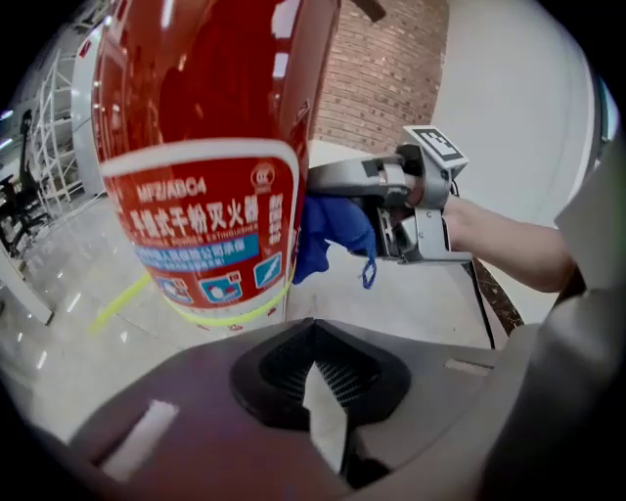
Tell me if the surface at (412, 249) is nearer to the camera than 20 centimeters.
yes

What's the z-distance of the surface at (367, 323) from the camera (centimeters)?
32.0 centimeters

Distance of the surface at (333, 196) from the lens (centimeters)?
13.9 centimeters

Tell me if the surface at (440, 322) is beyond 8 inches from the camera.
yes

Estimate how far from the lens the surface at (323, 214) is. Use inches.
5.6 inches

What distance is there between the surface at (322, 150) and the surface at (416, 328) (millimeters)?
1214 millimeters

